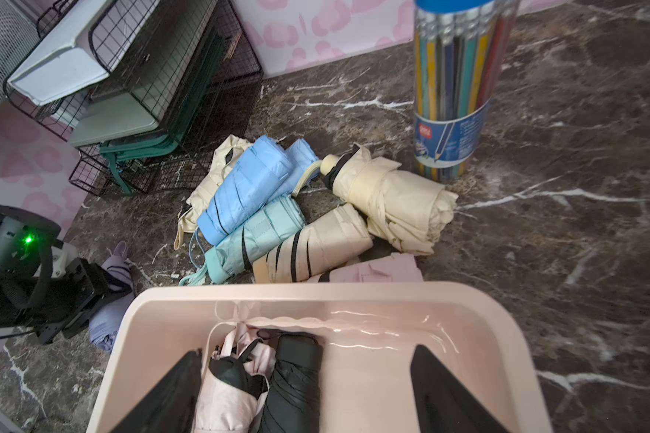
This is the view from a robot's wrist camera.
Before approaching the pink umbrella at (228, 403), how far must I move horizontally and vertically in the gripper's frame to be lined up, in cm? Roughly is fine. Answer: 7 centimetres left / 16 centimetres down.
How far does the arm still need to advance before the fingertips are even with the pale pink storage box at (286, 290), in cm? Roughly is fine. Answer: 8 centimetres.
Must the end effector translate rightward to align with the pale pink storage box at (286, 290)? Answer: No.
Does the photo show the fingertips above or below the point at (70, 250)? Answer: Below.
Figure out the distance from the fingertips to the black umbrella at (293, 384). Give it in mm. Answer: 187 millimetres.
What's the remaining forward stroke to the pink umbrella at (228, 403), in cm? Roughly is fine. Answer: 8 centimetres.
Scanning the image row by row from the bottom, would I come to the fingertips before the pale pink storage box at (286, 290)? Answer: Yes.
